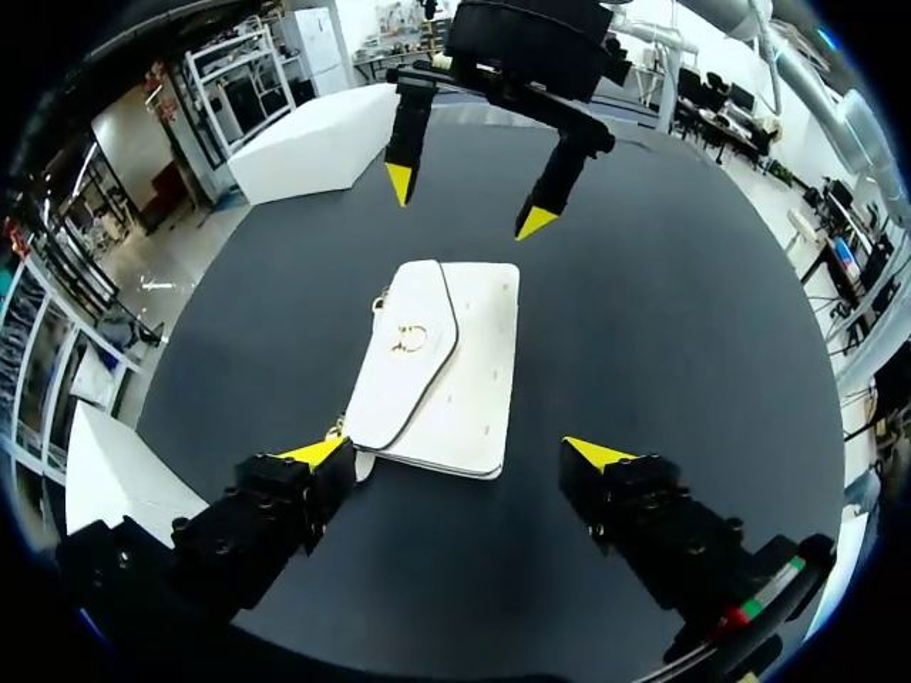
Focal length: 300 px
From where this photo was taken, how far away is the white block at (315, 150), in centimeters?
Its depth is about 44.7 centimeters.
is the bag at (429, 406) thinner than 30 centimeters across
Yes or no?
yes
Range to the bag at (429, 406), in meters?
I'd estimate 0.232 meters.
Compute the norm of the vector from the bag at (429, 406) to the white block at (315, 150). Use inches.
Roughly 20.8 inches in a straight line.
